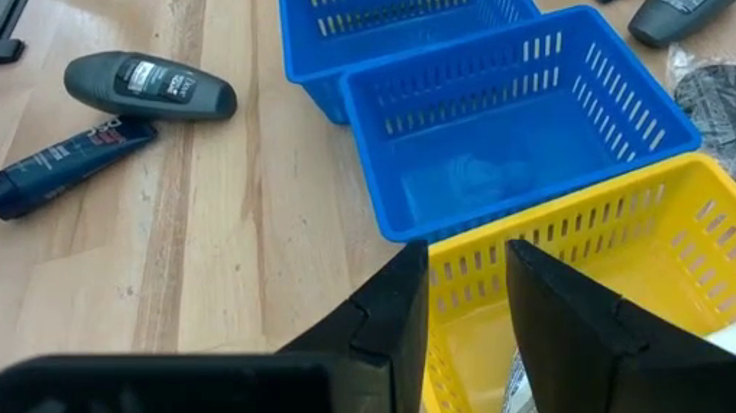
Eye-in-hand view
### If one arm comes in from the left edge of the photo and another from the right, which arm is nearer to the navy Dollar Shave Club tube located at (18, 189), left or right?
left

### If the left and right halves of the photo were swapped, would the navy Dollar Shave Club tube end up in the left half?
no

